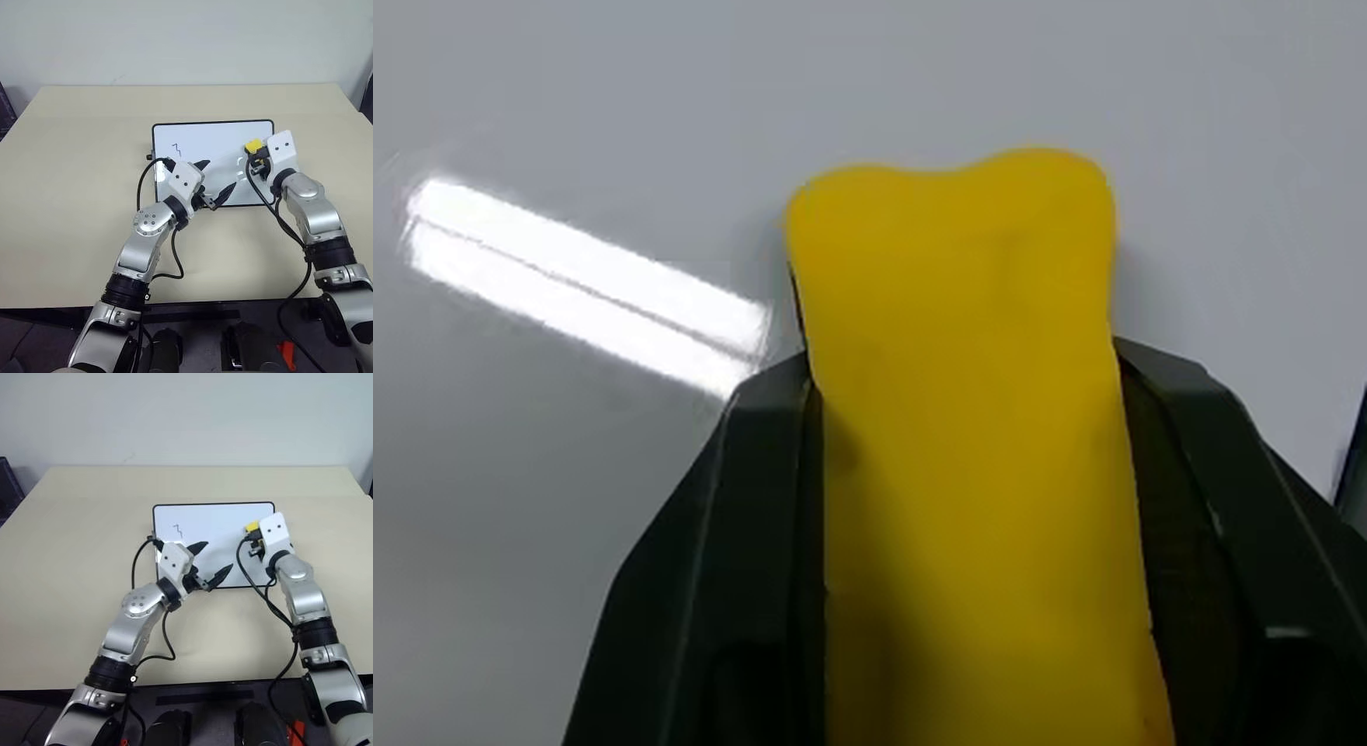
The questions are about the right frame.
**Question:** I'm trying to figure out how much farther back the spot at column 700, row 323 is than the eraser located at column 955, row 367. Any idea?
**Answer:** 2.9 centimetres

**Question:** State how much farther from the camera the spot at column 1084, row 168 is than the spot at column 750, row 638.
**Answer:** 3.8 centimetres

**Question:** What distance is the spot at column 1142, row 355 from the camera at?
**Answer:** 9.6 centimetres

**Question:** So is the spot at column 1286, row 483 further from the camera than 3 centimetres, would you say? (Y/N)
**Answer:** Y

